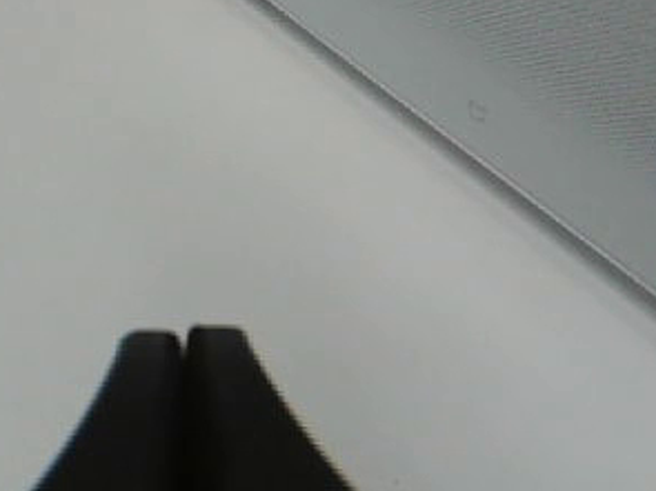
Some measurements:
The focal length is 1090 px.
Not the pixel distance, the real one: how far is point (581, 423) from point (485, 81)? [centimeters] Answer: 12.2 centimetres
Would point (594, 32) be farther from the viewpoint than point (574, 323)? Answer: No
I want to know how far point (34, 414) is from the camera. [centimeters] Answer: 37.5 centimetres
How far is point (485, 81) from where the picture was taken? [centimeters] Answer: 40.9 centimetres
